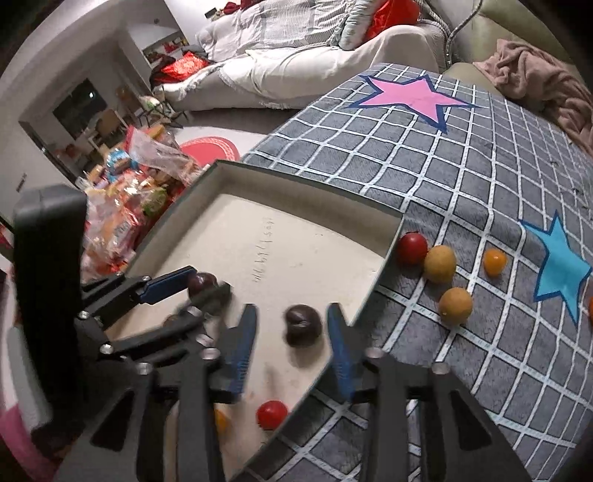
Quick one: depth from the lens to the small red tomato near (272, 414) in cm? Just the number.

11.7

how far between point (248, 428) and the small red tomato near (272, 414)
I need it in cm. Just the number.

3.4

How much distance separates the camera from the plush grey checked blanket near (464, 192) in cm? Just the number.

16.8

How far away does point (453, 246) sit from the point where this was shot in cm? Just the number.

15.0

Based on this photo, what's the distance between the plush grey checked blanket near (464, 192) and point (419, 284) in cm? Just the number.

11.2

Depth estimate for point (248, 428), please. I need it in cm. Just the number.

12.8

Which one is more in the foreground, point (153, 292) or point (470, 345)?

point (470, 345)

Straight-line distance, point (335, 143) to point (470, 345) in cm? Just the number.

24.7

